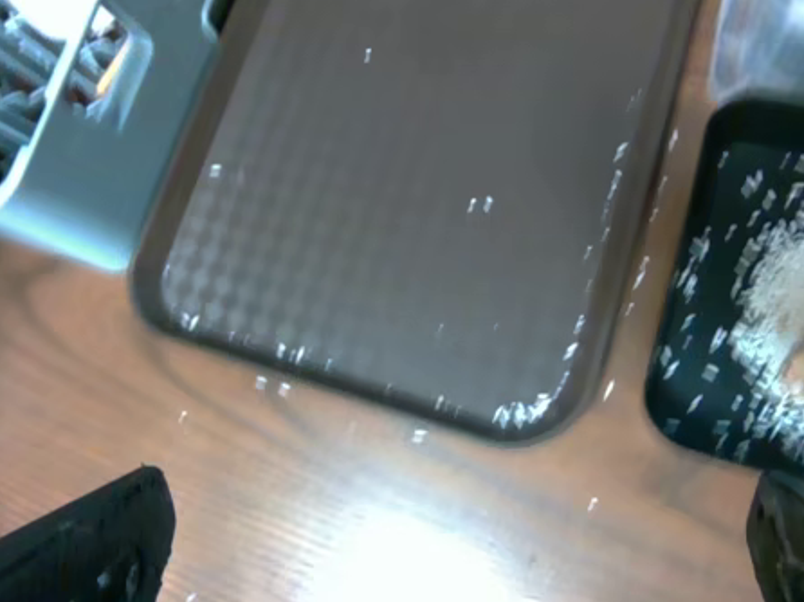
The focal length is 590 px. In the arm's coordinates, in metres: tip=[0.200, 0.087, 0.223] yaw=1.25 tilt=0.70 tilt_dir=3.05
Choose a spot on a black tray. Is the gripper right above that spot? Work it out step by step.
Black tray: pixel (694, 375)
Going straight down, the gripper lands at: (535, 479)
Gap right in the picture: about 0.086 m
Gap up in the picture: about 0.053 m
Picture right, in the arm's axes = (cos(yaw), sin(yaw)) = (cos(1.25), sin(1.25)) = (0.315, 0.949)
Picture up, in the arm's axes = (-sin(yaw), cos(yaw)) = (-0.949, 0.315)
Move = gap right * picture right + gap up * picture up = 0.086 * (0.315, 0.949) + 0.053 * (-0.949, 0.315) = (-0.023, 0.098) m
Target = tip + move = (0.200, 0.087) + (-0.023, 0.098) = (0.177, 0.185) m
Distance to move = sqrt((-0.023)^2 + 0.098^2) = 0.101 m
Lined up (within 0.02 m)? 0.101 >= 0.02, so no
